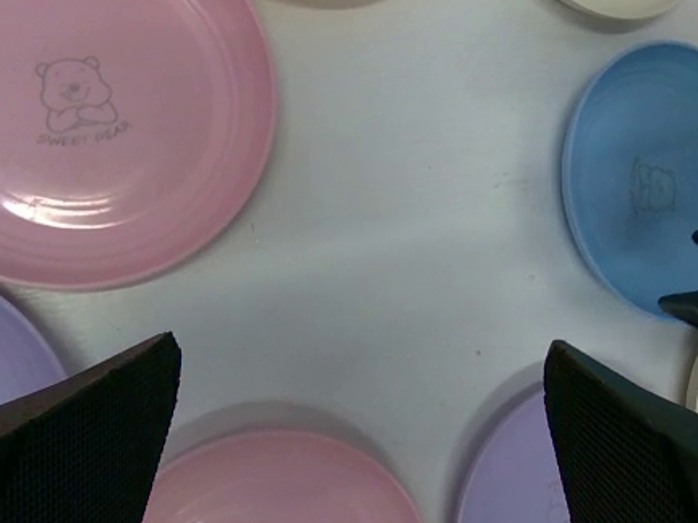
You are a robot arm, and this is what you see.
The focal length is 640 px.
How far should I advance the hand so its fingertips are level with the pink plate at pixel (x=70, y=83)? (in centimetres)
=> 19.4 cm
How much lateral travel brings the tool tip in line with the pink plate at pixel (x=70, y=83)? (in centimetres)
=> 15.5 cm to the left
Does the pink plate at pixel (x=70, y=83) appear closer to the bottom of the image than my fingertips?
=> no
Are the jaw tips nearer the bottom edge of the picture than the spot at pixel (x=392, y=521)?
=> no
